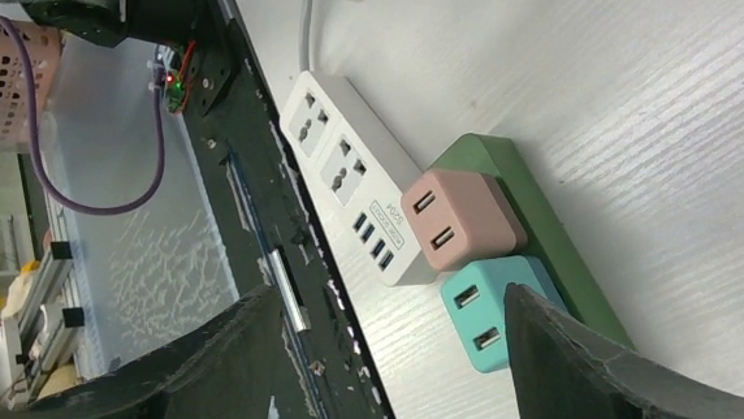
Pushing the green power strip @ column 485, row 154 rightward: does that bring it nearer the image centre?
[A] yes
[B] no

B

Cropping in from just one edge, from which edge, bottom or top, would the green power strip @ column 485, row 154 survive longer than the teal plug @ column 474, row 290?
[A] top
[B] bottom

B

